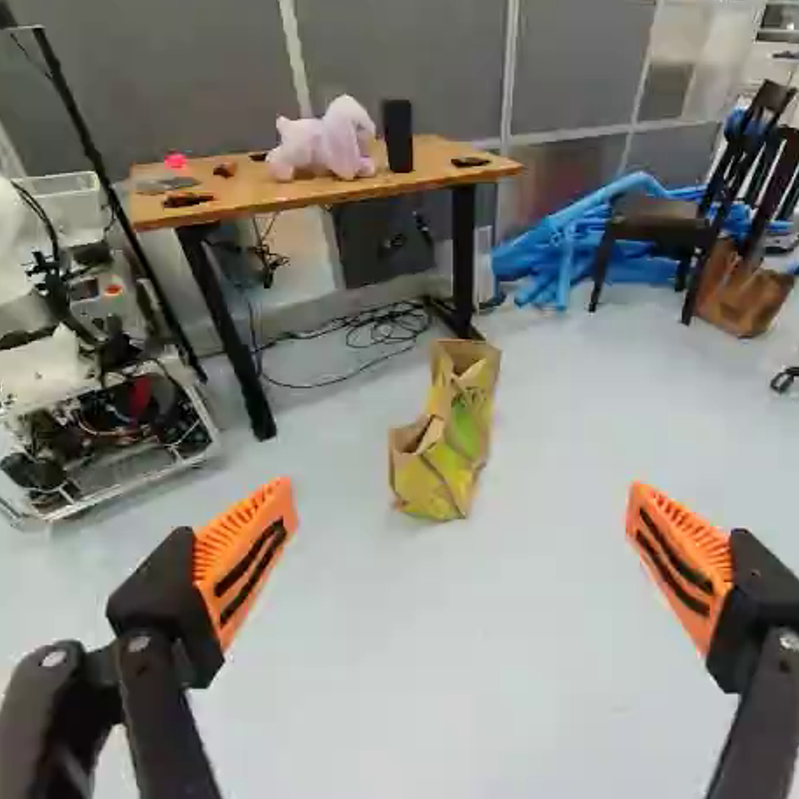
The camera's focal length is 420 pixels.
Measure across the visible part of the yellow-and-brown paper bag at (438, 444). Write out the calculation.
True size: about 51.4 cm
Opposite edges: (430, 518), (451, 339)
Apparent size = sqrt((451 - 430)^2 + (518 - 339)^2) = 180 px
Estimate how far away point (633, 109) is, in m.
2.200
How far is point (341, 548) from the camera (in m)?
1.070
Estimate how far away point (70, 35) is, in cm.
107.8
